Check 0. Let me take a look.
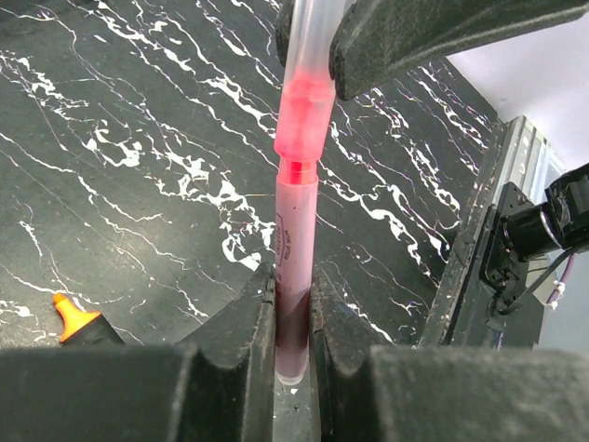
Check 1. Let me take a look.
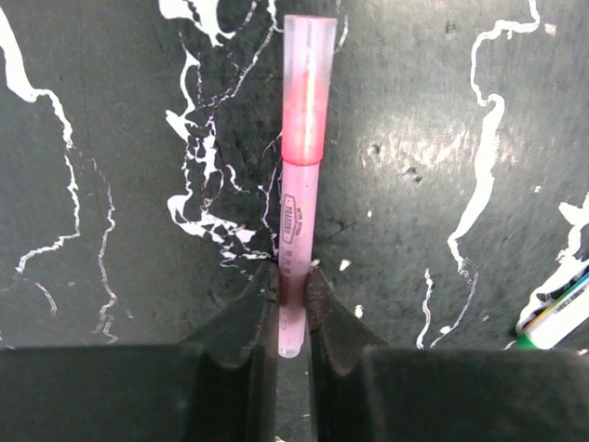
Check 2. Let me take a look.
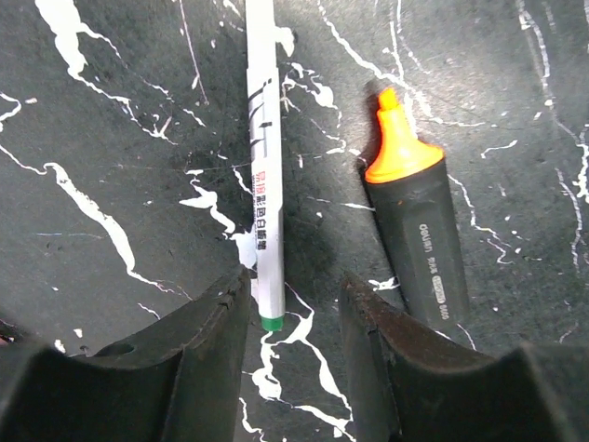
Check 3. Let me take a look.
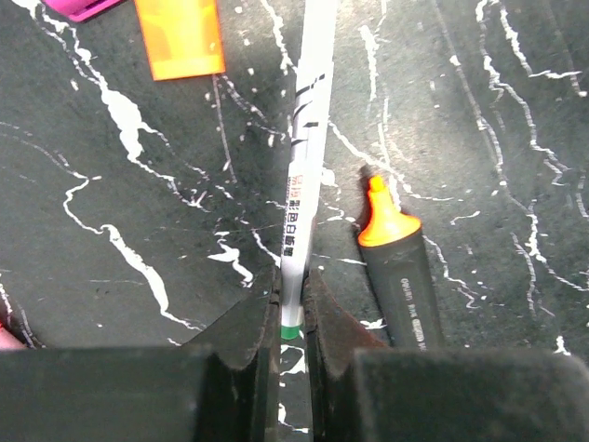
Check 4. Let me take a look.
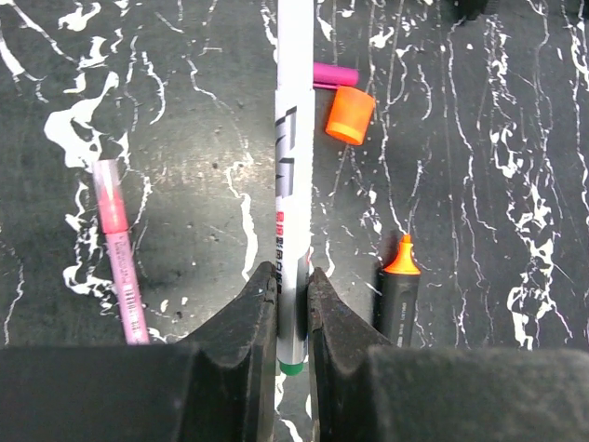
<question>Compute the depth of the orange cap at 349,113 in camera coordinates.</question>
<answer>0.258 metres</answer>
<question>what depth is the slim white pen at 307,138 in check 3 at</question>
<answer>0.118 metres</answer>
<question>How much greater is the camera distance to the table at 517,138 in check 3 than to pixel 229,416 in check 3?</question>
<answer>0.122 metres</answer>
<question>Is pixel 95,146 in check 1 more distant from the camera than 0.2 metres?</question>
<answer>No</answer>
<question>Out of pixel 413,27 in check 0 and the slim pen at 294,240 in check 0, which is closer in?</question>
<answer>Pixel 413,27 in check 0</answer>
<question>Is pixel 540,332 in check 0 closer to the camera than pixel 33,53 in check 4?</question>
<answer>No</answer>
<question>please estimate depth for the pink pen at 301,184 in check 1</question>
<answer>0.114 metres</answer>
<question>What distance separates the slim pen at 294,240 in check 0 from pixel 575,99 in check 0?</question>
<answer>0.741 metres</answer>
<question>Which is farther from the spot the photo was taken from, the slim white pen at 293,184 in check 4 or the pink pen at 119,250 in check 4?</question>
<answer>The pink pen</answer>
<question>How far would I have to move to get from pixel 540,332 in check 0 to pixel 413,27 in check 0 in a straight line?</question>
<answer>0.541 metres</answer>
